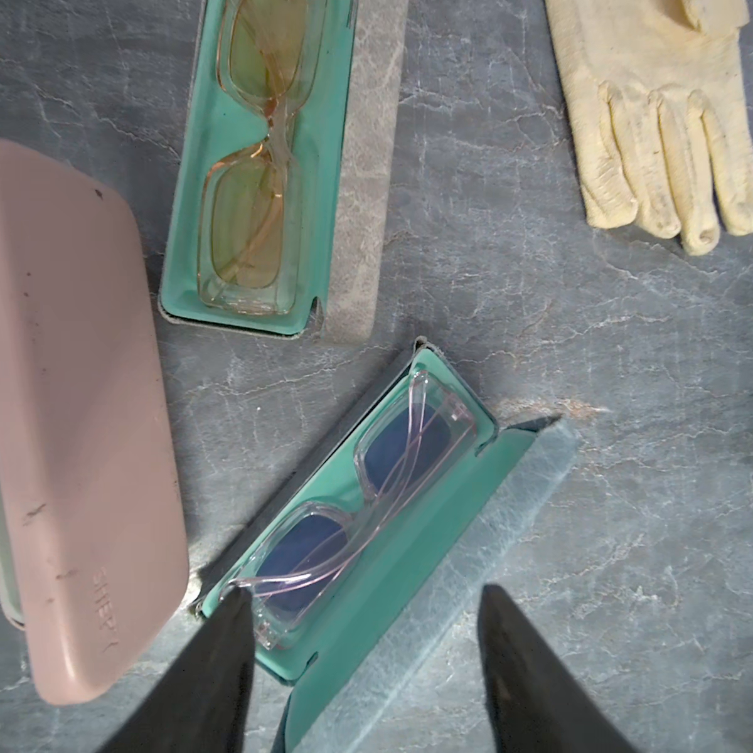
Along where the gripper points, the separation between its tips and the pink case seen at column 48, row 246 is 6.9 cm.
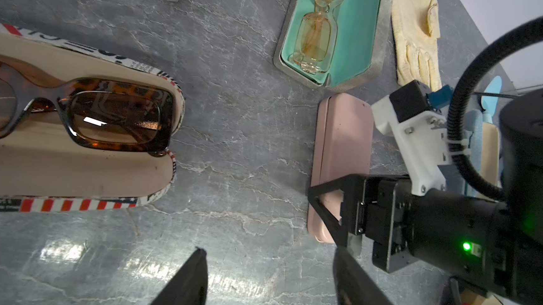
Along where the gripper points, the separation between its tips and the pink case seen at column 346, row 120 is 16.8 cm.
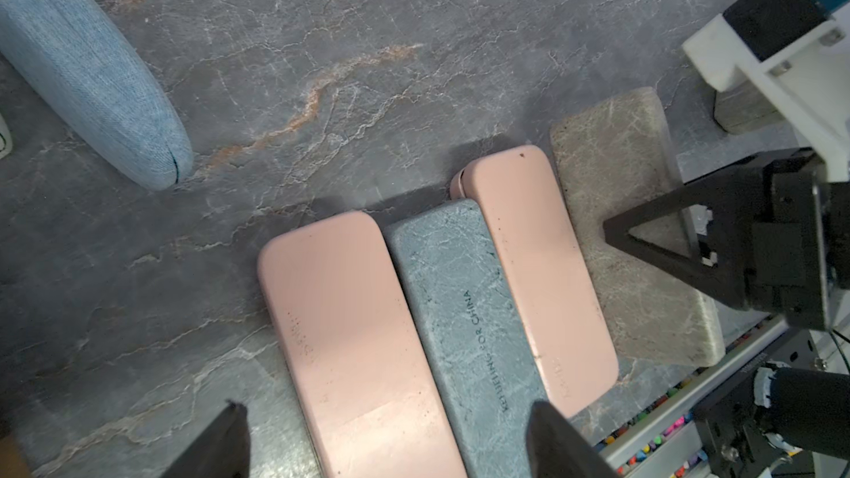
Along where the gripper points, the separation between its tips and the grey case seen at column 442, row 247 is 12.7 cm.
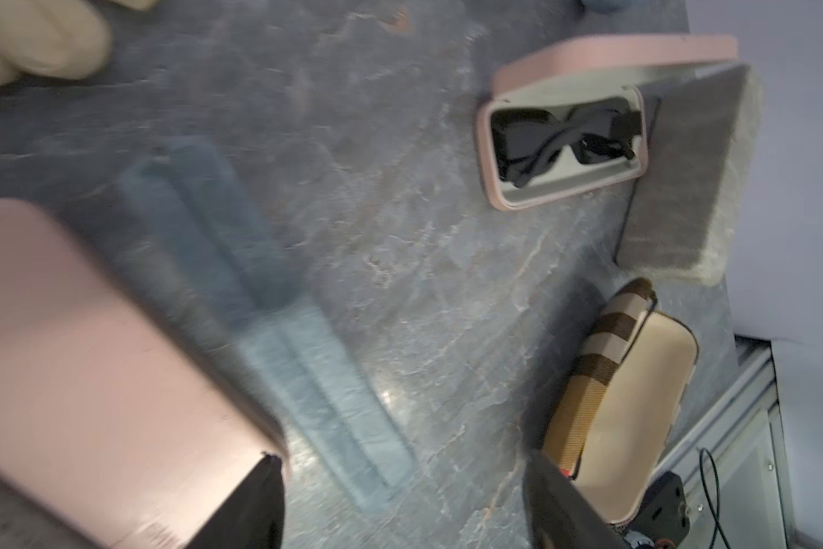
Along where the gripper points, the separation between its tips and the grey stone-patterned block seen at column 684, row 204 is 21.0 cm.
